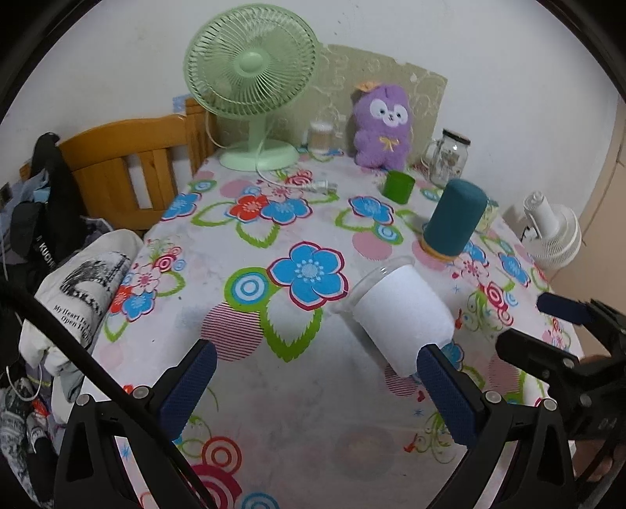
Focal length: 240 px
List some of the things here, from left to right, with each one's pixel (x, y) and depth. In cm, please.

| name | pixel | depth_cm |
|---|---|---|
| white printed cloth | [299, 408] | 16.2 |
| small clear jar | [320, 134] | 48.8 |
| purple plush toy | [382, 114] | 42.6 |
| green cap | [398, 186] | 37.5 |
| white plastic cup | [402, 314] | 16.3 |
| glass mason jar | [447, 162] | 45.1 |
| dark teal cylinder | [462, 204] | 24.2 |

